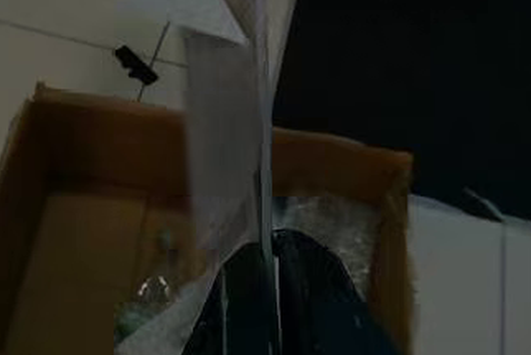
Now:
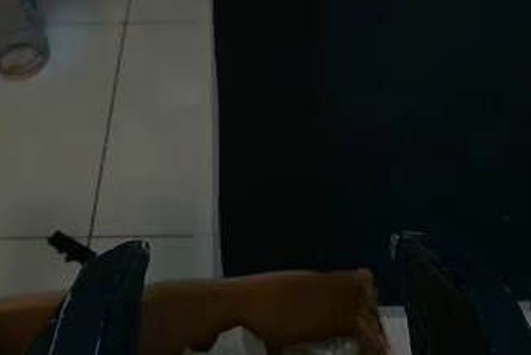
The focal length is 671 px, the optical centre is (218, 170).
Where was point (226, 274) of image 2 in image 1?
[272, 125]
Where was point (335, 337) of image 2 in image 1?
[359, 202]
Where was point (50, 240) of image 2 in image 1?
[116, 52]
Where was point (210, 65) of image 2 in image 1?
out of view
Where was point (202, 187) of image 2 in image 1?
[268, 38]
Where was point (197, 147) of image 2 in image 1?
out of view
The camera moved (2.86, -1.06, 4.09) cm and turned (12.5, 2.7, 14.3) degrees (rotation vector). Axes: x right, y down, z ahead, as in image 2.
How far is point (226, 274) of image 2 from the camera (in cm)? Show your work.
Match in image 1: (272, 125)
Lens distortion: small
Without the rotation = (272, 125) rotated by (-12.5, -2.7, -14.3) degrees = (246, 263)
Shift in x = 246 - 226 = 20 px
Pixels from centre = 246 - 218 = 28 px
Depth = (focal length * move right - pixels from centre * move ahead) / shift = (671 * 2.86 - 28 * 4.09) / 20 = (1919.06 - 114.52) / 20 = 1804.54 / 20 = 90.2 cm
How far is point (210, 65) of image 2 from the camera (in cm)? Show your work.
Match in image 1: out of view, so can't triangulate
Depth by eye ~ 120.4 cm
